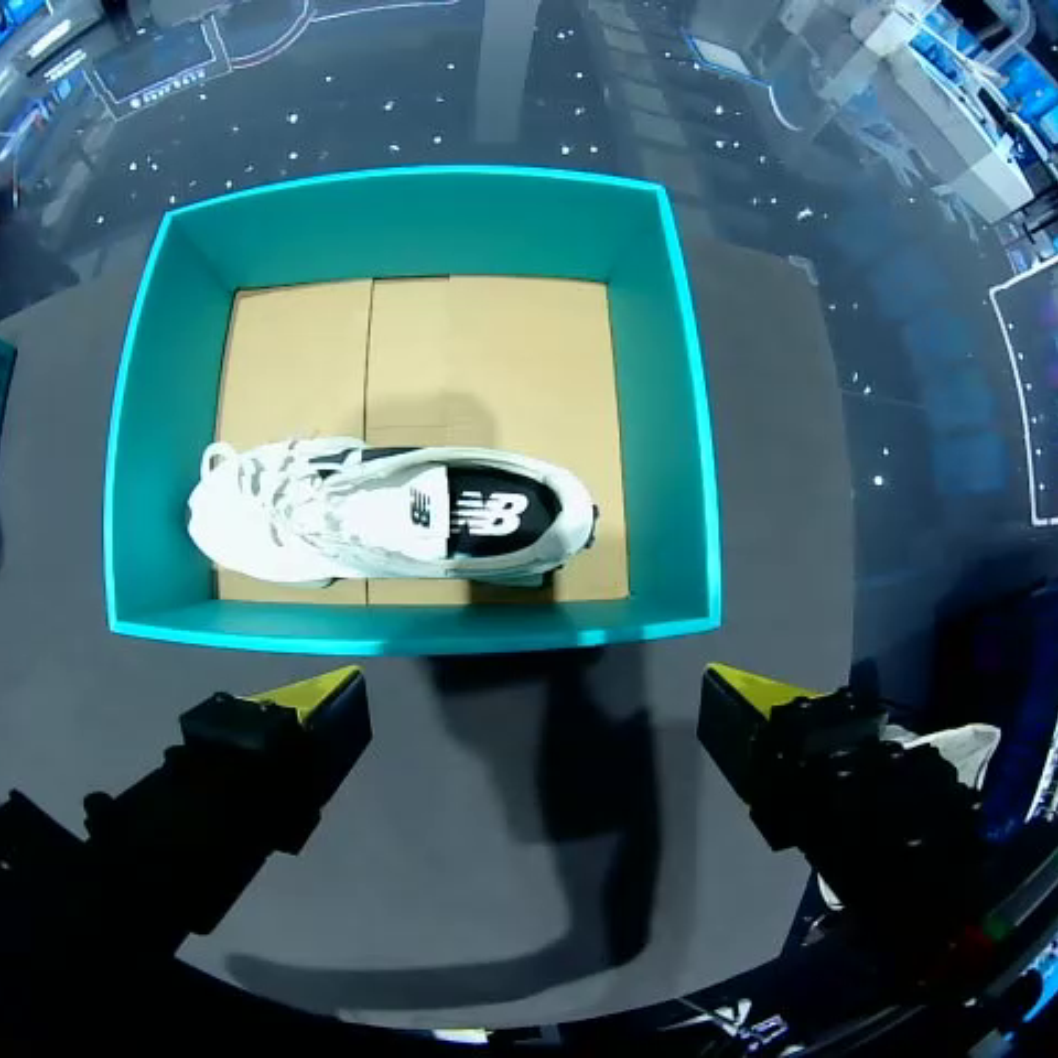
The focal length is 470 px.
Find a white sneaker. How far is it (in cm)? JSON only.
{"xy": [316, 512], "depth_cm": 26.4}
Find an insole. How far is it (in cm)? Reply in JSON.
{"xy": [503, 512], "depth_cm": 32.0}
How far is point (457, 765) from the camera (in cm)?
34.9
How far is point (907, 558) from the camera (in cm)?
117.1
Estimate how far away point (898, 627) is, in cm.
117.1
